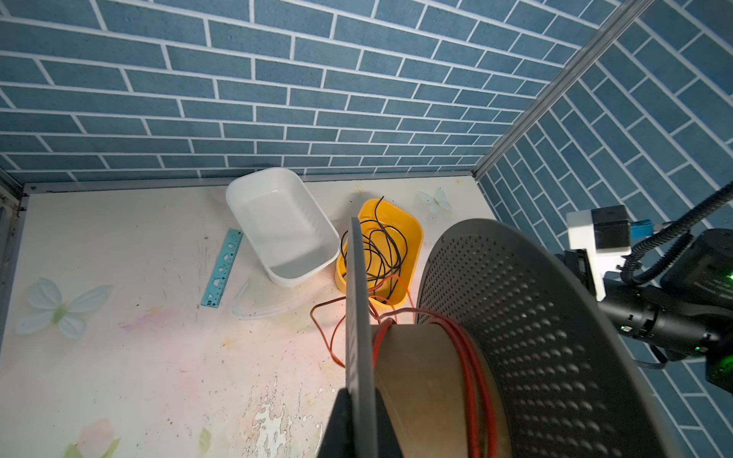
Seen from the camera, the spot at pixel 105,304 lies at a depth of 17 inches.
From where the picture was taken, the teal ruler at 221,273 is about 20 inches away.
The straight-line distance between the teal ruler at 221,273 and the spot at pixel 78,326 is 8 inches.
Comparing the spot at pixel 446,103 with the spot at pixel 331,16, the object at greater depth is the spot at pixel 446,103.
Subtracting the depth of the spot at pixel 78,326 from that of the spot at pixel 269,227 gives 7 inches.
The spot at pixel 105,304 lies at a distance from the spot at pixel 269,227 of about 12 inches.
